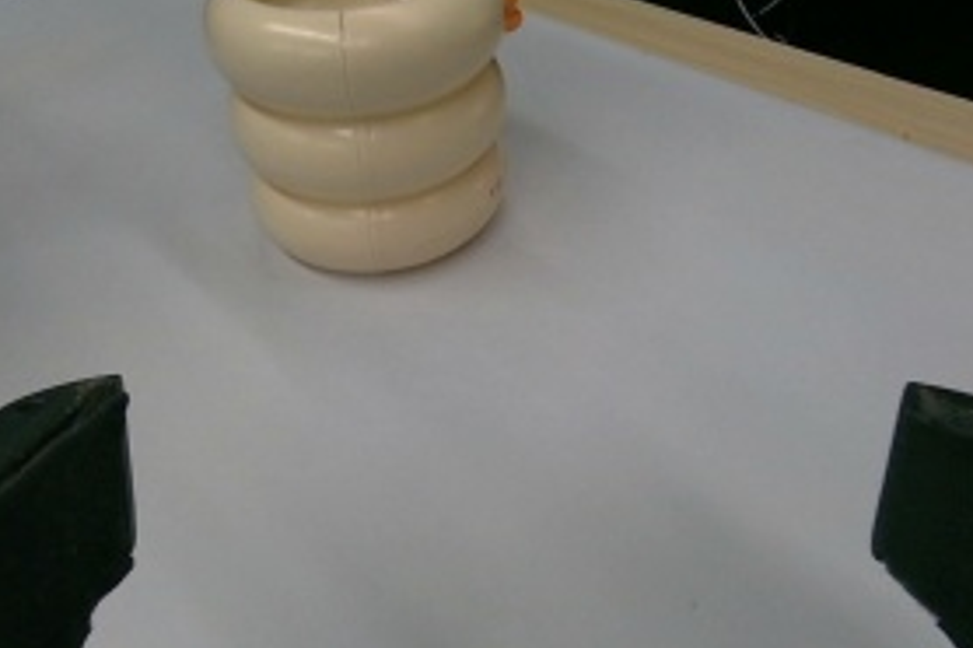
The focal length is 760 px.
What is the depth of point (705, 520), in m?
0.21
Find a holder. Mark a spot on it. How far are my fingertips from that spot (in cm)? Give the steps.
Where the fingertips would meet: pixel (485, 402), depth ≈ 11.2 cm
Holder: pixel (362, 96), depth ≈ 23.4 cm
Ahead = object depth − fingertip depth = 23.4 − 11.2 = 12.2 cm
Right of the fingertips ≈ -2.8 cm
Down from the fingertips ≈ -8.5 cm
Total distance = √(ahead² + right² + down²) = √(12.2² + (-2.8)² + (-8.5)²) = 15.1 cm
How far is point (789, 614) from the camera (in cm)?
18.9
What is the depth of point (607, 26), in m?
0.47
